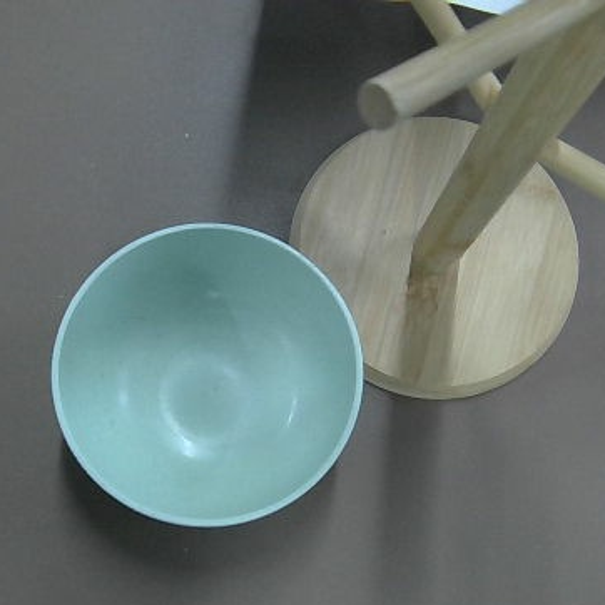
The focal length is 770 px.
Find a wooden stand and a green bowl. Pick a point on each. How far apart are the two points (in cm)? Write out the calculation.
Wooden stand: pixel (453, 269), depth: about 39.4 cm
Green bowl: pixel (206, 373), depth: about 38.1 cm
Offset in the image plane: about 13.6 cm
Depth offset = 39.4 - 38.1 = 1.3 cm
Straight-line distance = sqrt(offset in the image plane^2 + depth offset^2) = sqrt(13.6^2 + 1.3^2) = 13.7 cm
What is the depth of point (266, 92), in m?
0.420
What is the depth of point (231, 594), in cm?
37.4
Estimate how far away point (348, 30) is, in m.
0.428
